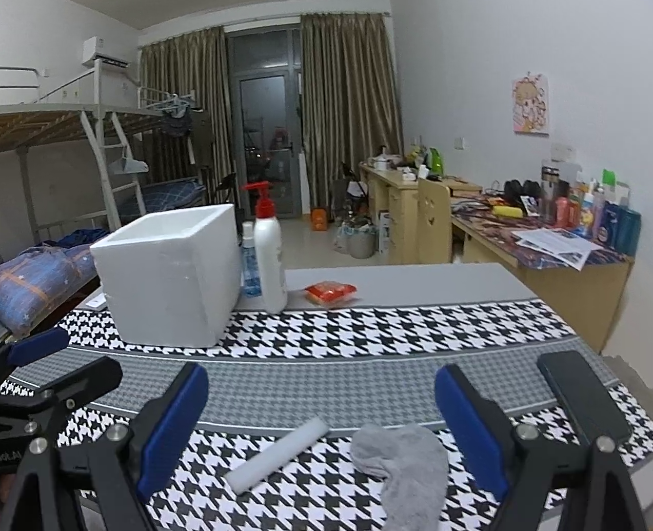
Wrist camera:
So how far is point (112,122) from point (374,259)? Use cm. 243.6 cm
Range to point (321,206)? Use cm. 390.3 cm
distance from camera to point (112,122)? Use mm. 1779 mm
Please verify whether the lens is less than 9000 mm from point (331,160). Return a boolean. true
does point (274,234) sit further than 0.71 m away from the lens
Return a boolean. false
